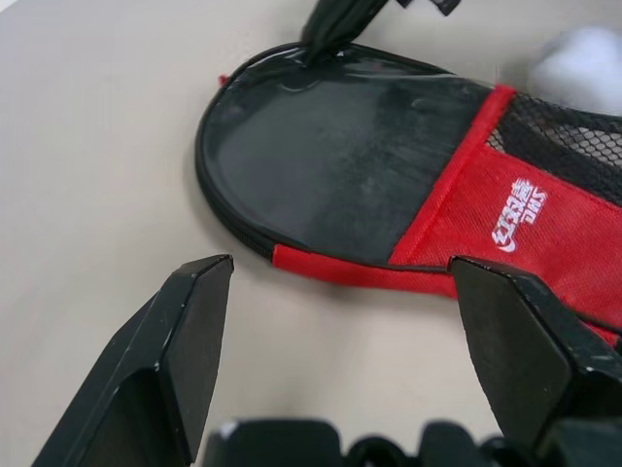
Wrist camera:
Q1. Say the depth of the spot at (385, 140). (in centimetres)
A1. ~21.8 cm

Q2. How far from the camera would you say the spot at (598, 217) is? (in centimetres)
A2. ~17.6 cm

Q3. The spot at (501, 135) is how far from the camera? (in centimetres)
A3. ~20.6 cm

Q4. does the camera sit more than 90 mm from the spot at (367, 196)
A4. yes

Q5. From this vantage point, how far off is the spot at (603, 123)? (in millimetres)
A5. ~198 mm

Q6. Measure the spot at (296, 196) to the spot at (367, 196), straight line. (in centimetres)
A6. ~3.7 cm

